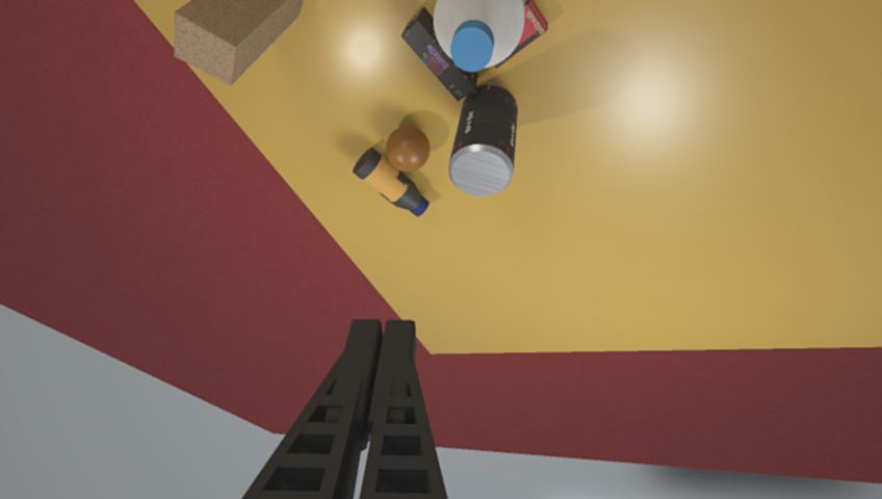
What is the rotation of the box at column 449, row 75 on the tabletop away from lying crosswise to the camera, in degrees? 48 degrees.
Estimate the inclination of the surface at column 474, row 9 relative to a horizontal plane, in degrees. 54 degrees.
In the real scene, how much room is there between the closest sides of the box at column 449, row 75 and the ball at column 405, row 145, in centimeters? 6.8 cm.
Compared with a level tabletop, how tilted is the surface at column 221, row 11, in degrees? 90 degrees.
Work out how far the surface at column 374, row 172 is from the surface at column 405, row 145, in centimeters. 7.2 cm.
